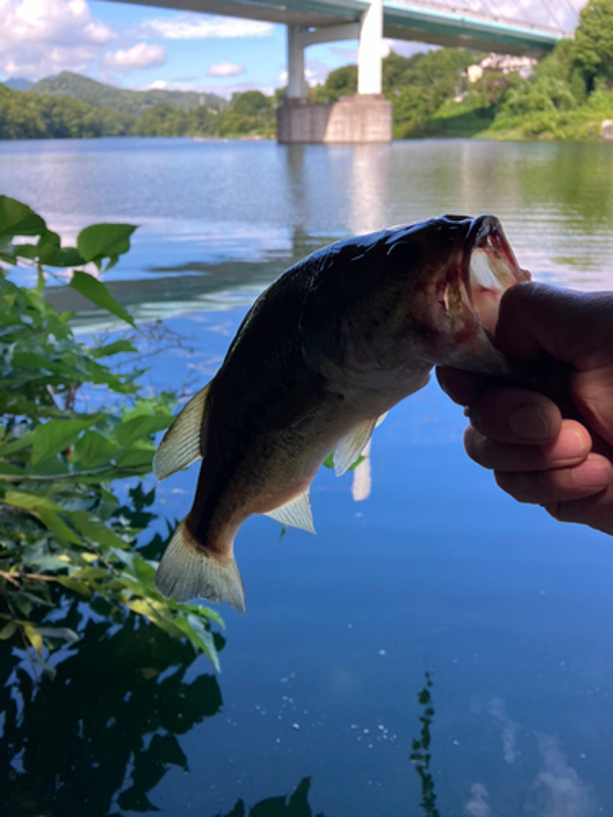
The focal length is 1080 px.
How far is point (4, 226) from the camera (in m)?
0.71
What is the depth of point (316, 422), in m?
0.53
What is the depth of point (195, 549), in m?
0.63
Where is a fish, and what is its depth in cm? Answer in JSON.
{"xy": [327, 379], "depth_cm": 51.7}
